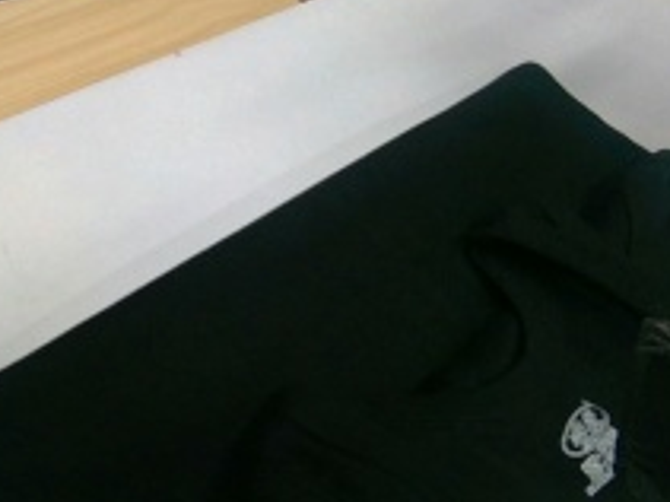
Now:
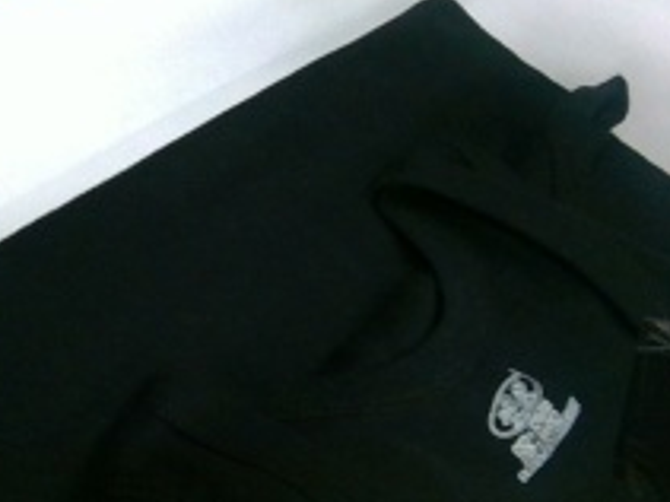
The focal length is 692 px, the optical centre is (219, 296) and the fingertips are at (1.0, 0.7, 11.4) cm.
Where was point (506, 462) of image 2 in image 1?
[575, 477]
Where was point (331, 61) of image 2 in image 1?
[433, 125]
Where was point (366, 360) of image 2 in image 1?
[457, 385]
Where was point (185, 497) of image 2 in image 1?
[314, 480]
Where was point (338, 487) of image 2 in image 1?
[432, 483]
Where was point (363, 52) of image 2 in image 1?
[460, 117]
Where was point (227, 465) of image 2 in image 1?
[346, 458]
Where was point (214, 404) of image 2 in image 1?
[332, 412]
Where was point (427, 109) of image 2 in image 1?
[515, 169]
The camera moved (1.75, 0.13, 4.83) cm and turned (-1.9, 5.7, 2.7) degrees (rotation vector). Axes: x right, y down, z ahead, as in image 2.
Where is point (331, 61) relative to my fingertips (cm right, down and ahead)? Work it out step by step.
Match in image 1: (433, 125)
Lens distortion: small
Without the rotation = (433, 125) rotated by (1.9, -5.7, -2.7) degrees = (353, 97)
Disparity in y = 97 - 61 = 36 px
Pixels from centre = 97 - 296 = -199 px
Depth = (focal length * move down - pixels from centre * move ahead) / disparity = (692 * 0.13 - (-199) * 4.83) / 36 = (89.96 - (-961.17)) / 36 = 1051.13 / 36 = 29.2 cm
Right of the camera = (x - centre x) * depth / focal length = (331 - 219) * 29.2 / 692 = 4.7 cm
Down from the camera = (y - centre y) * depth / focal length = (61 - 296) * 29.2 / 692 = -9.9 cm
From the fingertips = (right, down, depth) - fingertips = (4.7, -9.9, 29.2) - (1.0, 0.7, 11.4) = (3.7, -10.6, 17.8) cm
Between the fingers? no
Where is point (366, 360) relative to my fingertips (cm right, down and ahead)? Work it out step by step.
Match in image 1: (457, 385)
Lens distortion: small
Without the rotation = (457, 385) rotated by (1.9, -5.7, -2.7) degrees = (385, 350)
Disparity in x = 385 - 366 = 19 px
Pixels from centre = 385 - 219 = 166 px
Depth = (focal length * move right - pixels from centre * move ahead) / disparity = (692 * 1.75 - 166 * 4.83) / 19 = (1211 - 801.78) / 19 = 409.22 / 19 = 21.5 cm
Right of the camera = (x - centre x) * depth / focal length = (366 - 219) * 21.5 / 692 = 4.6 cm
Down from the camera = (y - centre y) * depth / focal length = (360 - 296) * 21.5 / 692 = 2.0 cm
From the fingertips = (right, down, depth) - fingertips = (4.6, 2.0, 21.5) - (1.0, 0.7, 11.4) = (3.6, 1.3, 10.1) cm
Between the fingers? no
